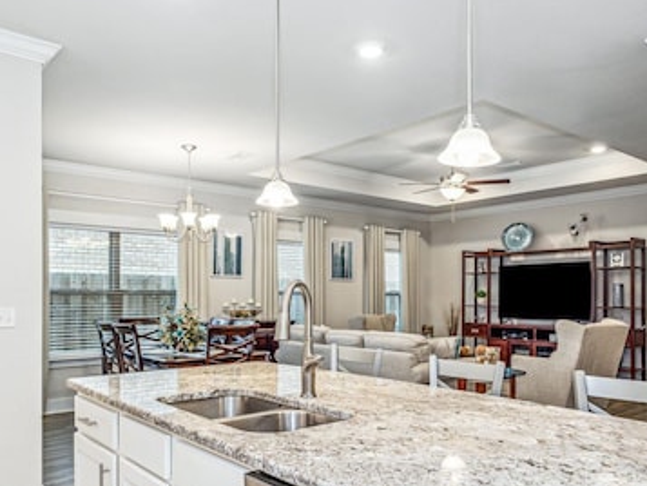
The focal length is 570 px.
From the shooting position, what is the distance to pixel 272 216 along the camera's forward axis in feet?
25.0

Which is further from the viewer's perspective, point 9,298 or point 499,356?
point 499,356

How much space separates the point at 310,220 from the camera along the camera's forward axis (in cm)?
802

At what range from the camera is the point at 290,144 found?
5.61 metres

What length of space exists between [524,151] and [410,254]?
3.11m

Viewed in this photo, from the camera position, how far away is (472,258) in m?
9.13

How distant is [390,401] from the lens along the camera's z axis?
2.04 m

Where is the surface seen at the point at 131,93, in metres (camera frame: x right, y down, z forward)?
(-1.39, -1.07, 4.27)

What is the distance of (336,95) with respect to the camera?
4280 mm

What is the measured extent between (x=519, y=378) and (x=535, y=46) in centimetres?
286

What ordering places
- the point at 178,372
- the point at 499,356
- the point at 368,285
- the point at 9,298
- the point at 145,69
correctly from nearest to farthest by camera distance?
the point at 178,372
the point at 9,298
the point at 145,69
the point at 499,356
the point at 368,285

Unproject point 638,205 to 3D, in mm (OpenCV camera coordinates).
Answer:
(4117, -467, 7396)

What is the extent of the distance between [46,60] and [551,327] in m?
6.86

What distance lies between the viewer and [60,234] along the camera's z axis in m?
6.28

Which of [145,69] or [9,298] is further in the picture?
[145,69]

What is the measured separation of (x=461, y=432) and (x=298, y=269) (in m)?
6.50

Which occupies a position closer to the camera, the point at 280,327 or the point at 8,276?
the point at 280,327

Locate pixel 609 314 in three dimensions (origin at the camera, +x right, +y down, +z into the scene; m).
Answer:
(3.79, 0.96, 7.39)

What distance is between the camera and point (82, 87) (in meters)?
4.17

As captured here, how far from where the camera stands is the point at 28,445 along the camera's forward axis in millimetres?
3201

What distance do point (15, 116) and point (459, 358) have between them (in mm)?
3882

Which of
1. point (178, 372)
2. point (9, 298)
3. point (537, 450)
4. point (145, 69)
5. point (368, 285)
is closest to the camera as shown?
point (537, 450)

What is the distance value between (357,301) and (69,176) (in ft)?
14.0
